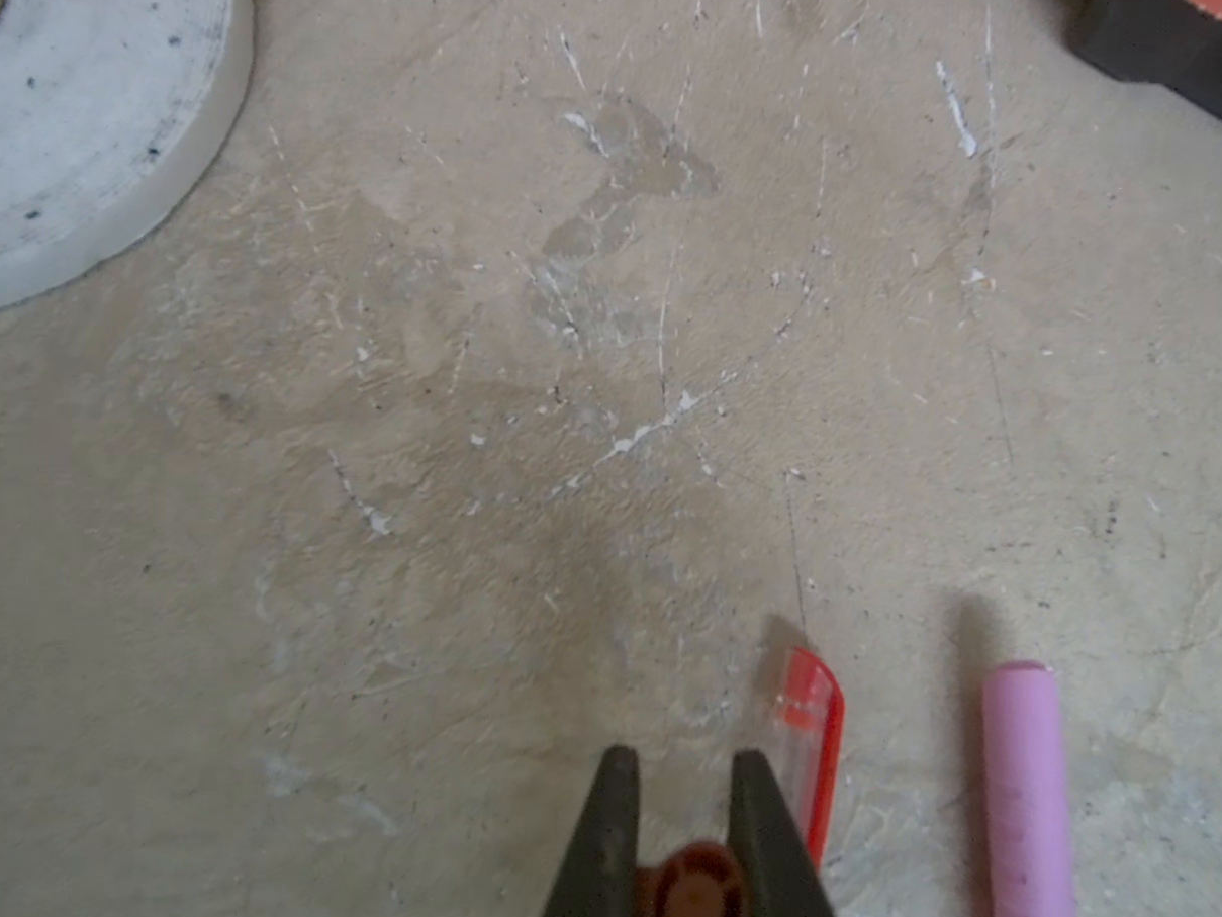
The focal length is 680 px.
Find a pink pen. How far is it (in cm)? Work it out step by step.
Pixel: (1033, 897)
Endpoints: (988, 845), (1069, 839)
Size in pixels = sqrt((1069 - 988)^2 + (845 - 839)^2) = 81 px
True size ≈ 1.3 cm
Depth = focal length * true size / size in pixels = 680 * 1.3 / 81 = 10.9 cm
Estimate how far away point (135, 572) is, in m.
0.12
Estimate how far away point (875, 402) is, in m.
0.15
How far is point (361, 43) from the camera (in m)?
0.15
